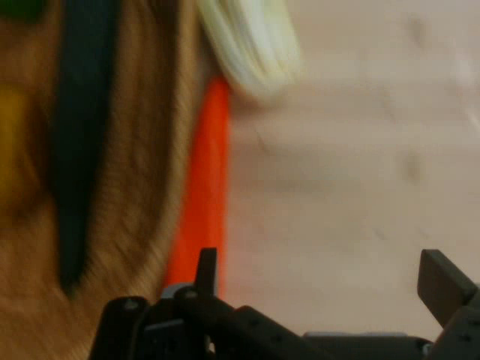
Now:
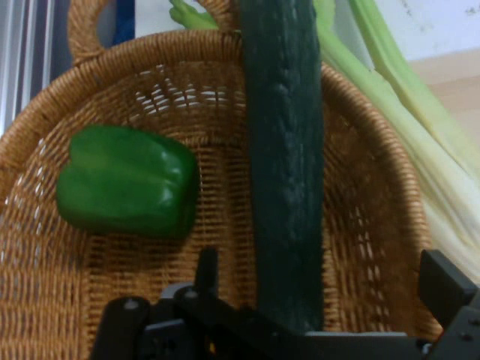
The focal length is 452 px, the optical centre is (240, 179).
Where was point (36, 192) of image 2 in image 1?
out of view
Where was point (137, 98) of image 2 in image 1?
out of view
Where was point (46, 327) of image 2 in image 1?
out of view
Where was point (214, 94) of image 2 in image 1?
out of view
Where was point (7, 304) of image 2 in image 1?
out of view
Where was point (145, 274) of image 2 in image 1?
out of view
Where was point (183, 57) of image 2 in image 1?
out of view
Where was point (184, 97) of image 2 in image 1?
out of view
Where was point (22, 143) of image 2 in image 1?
out of view
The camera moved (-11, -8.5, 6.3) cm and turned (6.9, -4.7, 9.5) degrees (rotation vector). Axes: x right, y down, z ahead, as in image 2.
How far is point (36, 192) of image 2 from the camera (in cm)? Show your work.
In image 1: out of view, so can't triangulate
Estimated depth ≈ 30.4 cm
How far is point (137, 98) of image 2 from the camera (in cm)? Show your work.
In image 1: out of view, so can't triangulate
Estimated depth ≈ 31.4 cm
